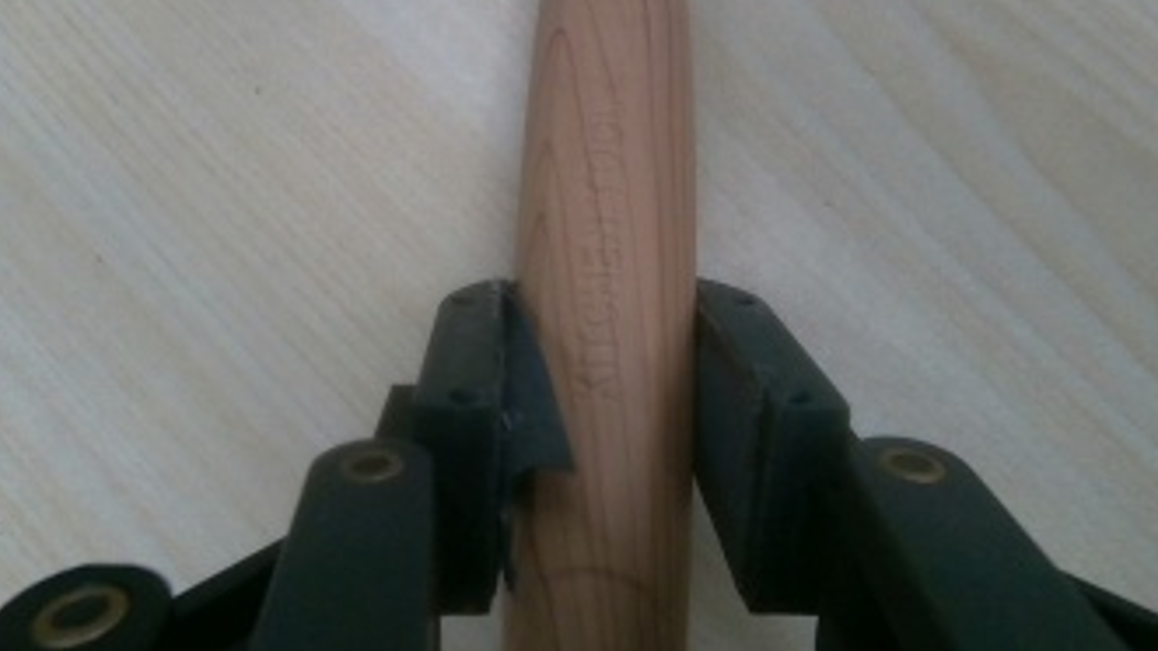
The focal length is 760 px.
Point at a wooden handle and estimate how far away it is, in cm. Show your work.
Position in the image: (592, 617)
Endpoints: (521, 283), (692, 288)
Apparent size = sqrt((692 - 521)**2 + (288 - 283)**2) = 171 px
Real size ~ 2.0 cm
Depth = focal length * real size / apparent size = 760 * 2.0 / 171 = 8.9 cm
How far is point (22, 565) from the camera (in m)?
0.115
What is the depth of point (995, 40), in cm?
12.1
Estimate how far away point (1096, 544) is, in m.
0.112
